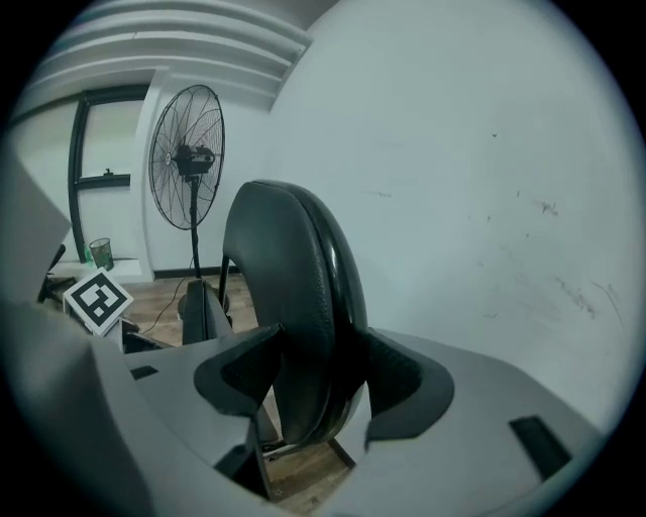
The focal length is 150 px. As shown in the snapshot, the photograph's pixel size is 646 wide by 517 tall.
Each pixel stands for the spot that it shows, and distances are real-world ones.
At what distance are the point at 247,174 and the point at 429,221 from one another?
1.341m

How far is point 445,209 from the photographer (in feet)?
0.632

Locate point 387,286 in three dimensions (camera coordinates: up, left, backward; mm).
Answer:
(-58, -122, -279)

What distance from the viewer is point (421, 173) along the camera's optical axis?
8.48 inches

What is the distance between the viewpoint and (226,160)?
3.159ft

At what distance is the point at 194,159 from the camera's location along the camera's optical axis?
562 mm

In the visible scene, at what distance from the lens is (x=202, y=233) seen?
43.66 inches

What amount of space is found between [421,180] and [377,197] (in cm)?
9.3

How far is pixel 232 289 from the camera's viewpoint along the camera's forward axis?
1.259 meters

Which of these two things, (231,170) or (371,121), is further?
(231,170)

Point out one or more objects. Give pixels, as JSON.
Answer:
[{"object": "backrest", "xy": [287, 274]}]

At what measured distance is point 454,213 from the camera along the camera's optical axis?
0.598 ft

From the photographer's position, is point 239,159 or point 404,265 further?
point 239,159

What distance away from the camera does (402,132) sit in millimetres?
230

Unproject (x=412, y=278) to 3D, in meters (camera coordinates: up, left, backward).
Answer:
(-0.038, -0.152, -0.240)

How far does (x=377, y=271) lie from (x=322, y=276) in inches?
9.04

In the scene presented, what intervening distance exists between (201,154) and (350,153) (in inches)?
31.18

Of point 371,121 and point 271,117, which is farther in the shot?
point 271,117
